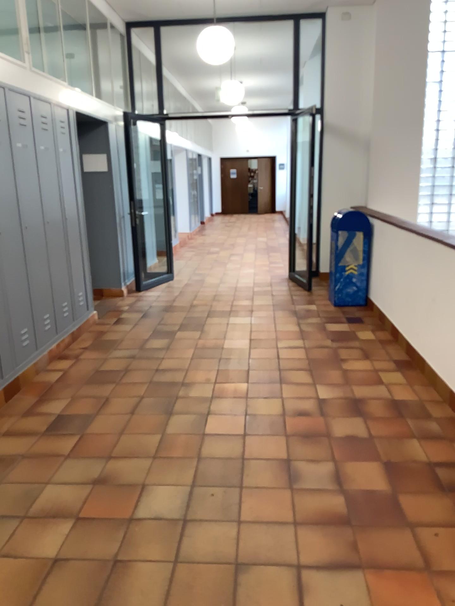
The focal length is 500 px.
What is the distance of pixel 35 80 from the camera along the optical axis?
4.02 m

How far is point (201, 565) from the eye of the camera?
198cm

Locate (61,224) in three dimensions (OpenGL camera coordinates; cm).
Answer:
(-150, 65, -454)

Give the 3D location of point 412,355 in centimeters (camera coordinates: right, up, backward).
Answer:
(156, -49, -418)

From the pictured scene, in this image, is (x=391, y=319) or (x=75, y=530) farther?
(x=391, y=319)

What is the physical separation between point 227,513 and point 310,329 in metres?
2.87

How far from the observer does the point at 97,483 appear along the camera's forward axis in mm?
2531

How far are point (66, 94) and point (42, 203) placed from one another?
115 centimetres

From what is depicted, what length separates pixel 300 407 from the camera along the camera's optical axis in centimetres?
332

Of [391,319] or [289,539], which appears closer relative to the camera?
[289,539]

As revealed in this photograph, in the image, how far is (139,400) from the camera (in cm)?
347

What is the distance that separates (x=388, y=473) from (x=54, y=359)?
2.87 meters

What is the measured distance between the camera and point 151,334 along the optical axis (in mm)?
4875

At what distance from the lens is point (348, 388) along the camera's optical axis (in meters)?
3.59

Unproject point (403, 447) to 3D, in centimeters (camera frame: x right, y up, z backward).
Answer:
(99, -85, -279)

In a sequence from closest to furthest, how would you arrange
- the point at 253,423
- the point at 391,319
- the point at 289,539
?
the point at 289,539 < the point at 253,423 < the point at 391,319

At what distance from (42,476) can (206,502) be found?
90 centimetres

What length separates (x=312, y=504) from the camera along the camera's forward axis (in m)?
2.33

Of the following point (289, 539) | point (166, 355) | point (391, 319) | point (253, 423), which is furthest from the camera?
point (391, 319)

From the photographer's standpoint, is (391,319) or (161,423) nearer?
(161,423)

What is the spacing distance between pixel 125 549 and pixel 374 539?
105 cm

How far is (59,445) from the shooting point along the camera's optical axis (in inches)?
114

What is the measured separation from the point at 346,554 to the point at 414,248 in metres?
2.66
